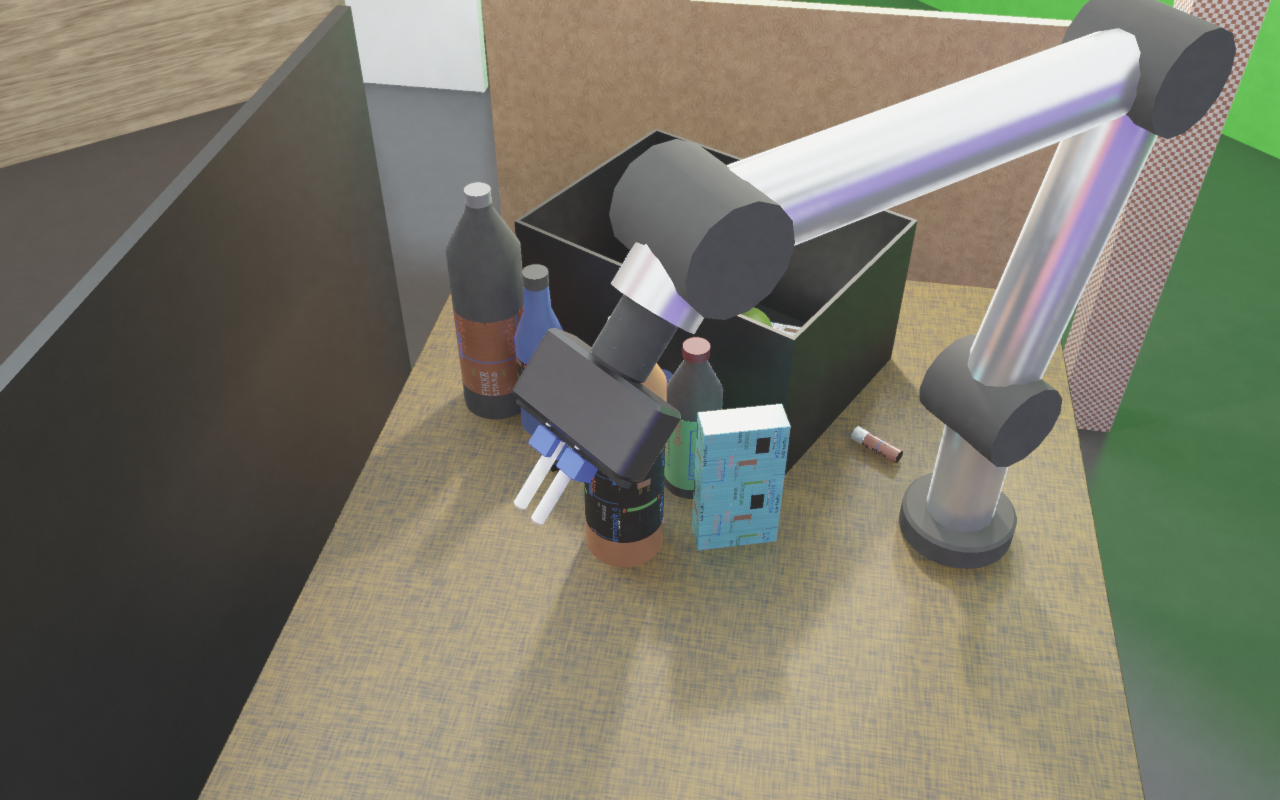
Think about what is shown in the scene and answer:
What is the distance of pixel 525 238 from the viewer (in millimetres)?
1412

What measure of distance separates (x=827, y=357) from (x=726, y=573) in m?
0.283

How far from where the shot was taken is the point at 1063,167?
1.031m

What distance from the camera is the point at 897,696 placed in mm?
1146

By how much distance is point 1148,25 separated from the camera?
0.948 m

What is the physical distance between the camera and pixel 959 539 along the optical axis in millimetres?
1259

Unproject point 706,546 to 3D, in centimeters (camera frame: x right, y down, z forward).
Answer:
(7.5, 16.6, 128.9)

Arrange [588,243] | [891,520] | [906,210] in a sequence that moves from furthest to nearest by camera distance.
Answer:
[906,210] → [588,243] → [891,520]

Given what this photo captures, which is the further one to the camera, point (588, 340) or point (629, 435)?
point (588, 340)

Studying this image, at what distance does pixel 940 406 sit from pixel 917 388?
328 millimetres

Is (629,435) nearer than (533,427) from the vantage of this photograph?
Yes

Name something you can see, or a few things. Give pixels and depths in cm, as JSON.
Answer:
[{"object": "bottle", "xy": [486, 304], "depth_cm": 133.9}]

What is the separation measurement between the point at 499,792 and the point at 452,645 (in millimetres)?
180

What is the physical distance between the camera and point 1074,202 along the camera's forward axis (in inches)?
40.60

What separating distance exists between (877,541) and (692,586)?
225 millimetres

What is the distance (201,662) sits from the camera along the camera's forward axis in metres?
1.353

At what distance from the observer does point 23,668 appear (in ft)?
3.356

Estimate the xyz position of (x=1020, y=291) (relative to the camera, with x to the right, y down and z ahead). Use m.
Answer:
(0.365, -0.104, 1.091)
